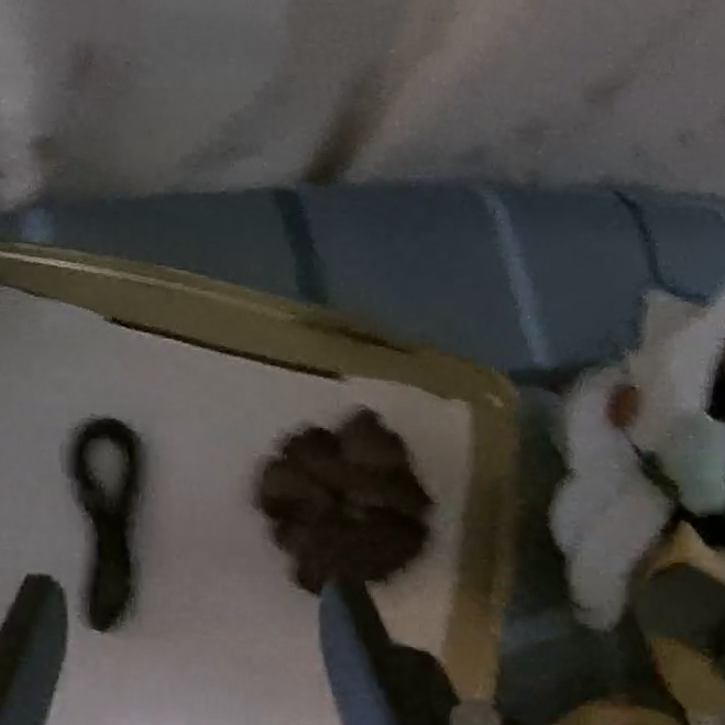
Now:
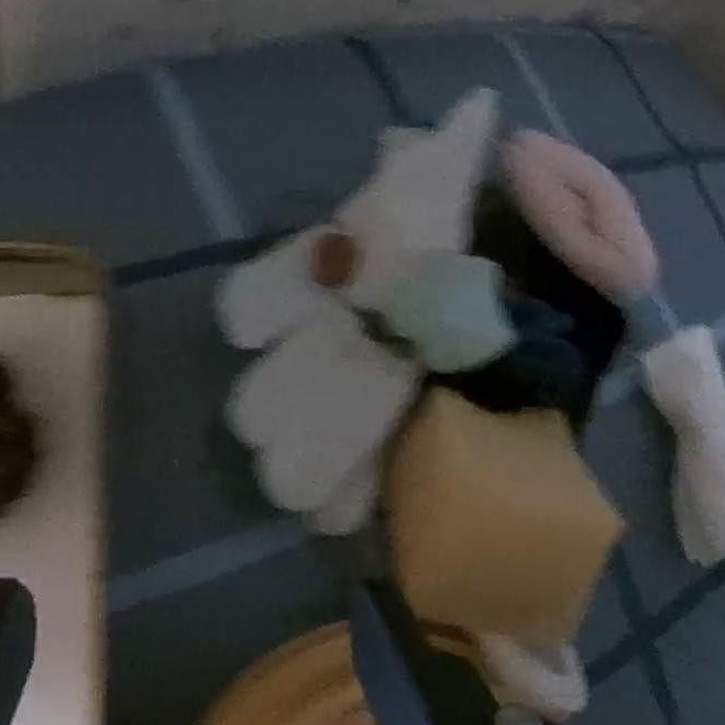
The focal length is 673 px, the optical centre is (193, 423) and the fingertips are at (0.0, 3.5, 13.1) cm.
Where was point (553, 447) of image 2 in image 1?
out of view
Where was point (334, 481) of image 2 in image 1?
[612, 587]
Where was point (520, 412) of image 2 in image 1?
out of view
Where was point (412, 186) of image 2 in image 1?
[686, 357]
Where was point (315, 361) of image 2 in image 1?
[609, 487]
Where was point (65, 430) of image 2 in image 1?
[442, 515]
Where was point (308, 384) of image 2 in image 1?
[603, 506]
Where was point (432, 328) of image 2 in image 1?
[693, 478]
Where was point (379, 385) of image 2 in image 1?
[647, 514]
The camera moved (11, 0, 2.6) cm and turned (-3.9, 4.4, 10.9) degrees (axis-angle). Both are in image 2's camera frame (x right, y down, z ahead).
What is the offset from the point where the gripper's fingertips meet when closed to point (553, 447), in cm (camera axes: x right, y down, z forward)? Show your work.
In image 1: out of view, so can't triangulate
Depth by eye ≈ 19.9 cm
Right of the camera ≈ 11.9 cm
Down from the camera ≈ 0.8 cm
From the fingertips = (right, down, depth) − fingertips = (11.9, 0.8, 19.9) − (0.0, 3.5, 13.1) = (11.9, -2.7, 6.8) cm
Between the fingers? no
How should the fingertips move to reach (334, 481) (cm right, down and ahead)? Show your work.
In image 1: (612, 587)
Lens distortion: too large to triangulate
Depth by eye ≈ 21.3 cm
Right of the camera ≈ 4.6 cm
Down from the camera ≈ 1.9 cm
From the fingertips = (right, down, depth) − fingertips = (4.6, 1.9, 21.3) − (0.0, 3.5, 13.1) = (4.6, -1.6, 8.2) cm
Between the fingers? no
